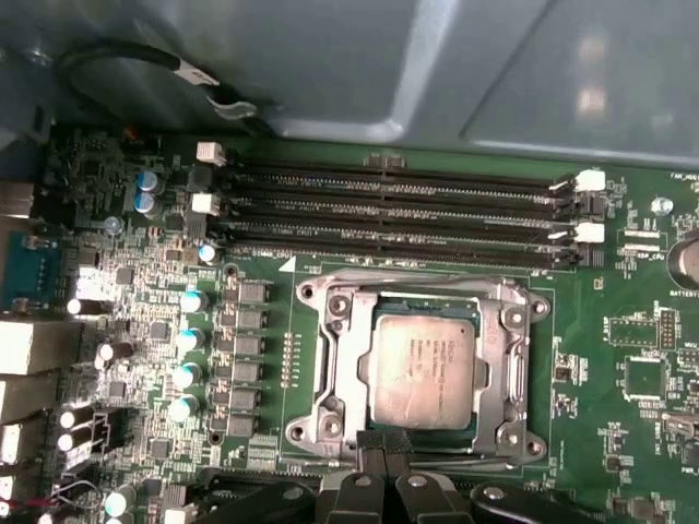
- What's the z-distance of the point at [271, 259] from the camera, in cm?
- Approximately 17.7 cm.
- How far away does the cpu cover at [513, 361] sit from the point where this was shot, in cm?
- The depth is 16.8 cm.
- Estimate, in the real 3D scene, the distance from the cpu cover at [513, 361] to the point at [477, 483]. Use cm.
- About 5.0 cm, straight-line.
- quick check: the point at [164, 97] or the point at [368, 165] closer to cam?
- Should be the point at [164, 97].
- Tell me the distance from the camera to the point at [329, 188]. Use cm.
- That's 17.7 cm.
